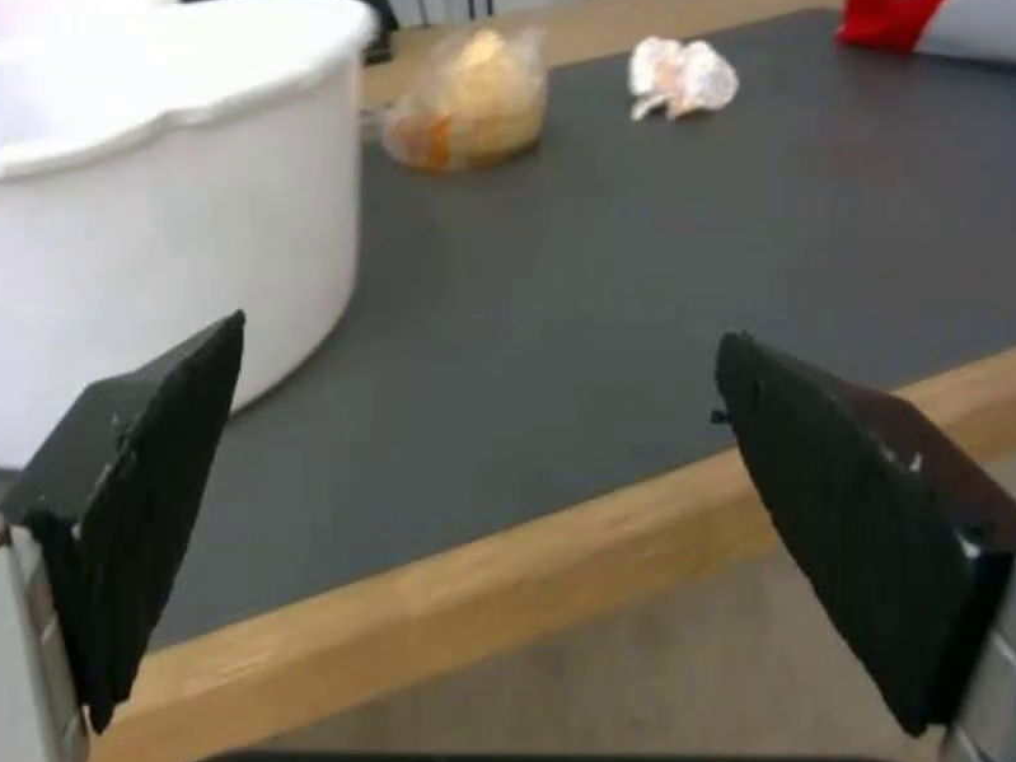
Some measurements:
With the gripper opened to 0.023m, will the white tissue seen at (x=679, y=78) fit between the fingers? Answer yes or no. no
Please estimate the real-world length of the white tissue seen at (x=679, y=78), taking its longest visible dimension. 0.069m
